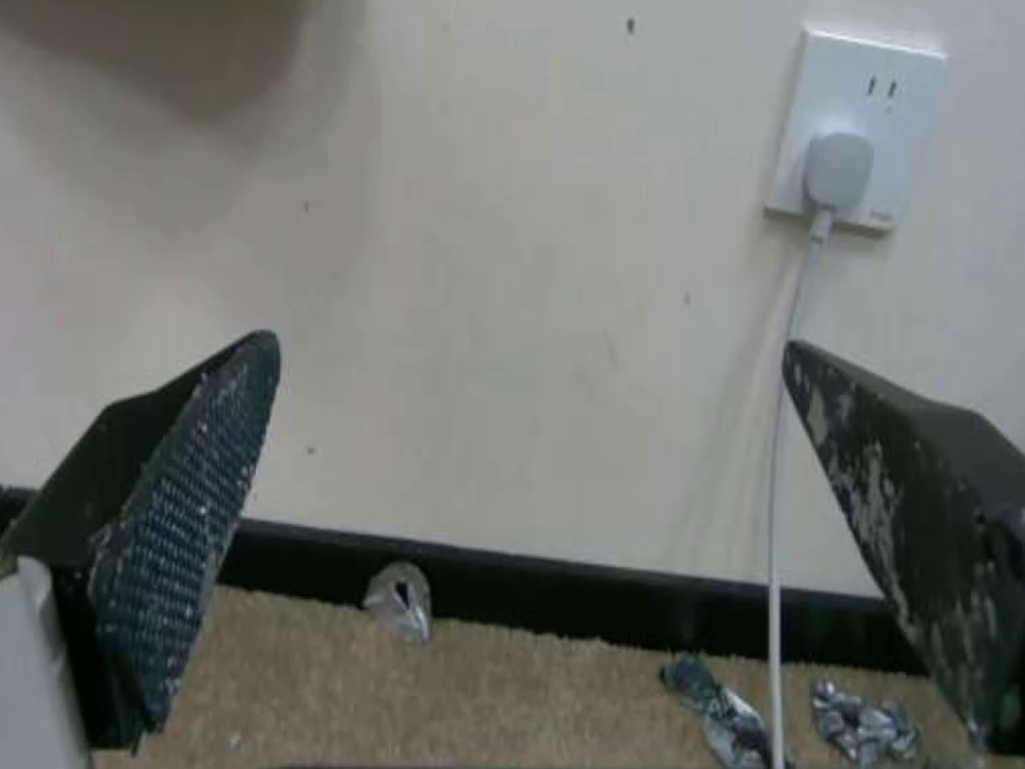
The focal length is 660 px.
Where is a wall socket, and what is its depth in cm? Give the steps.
Position in the image: (901, 134)
Opposite edges: (787, 116), (925, 147)
Span in pixels = √((925 - 787)² + (147 - 116)²) = 141 px
True span ≈ 11.2 cm
Depth = focal length × true span / span in pixels = 660 × 11.2 / 141 = 52.4 cm
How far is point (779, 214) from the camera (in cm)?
52.0
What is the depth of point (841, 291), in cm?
54.7
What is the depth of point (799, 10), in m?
0.464
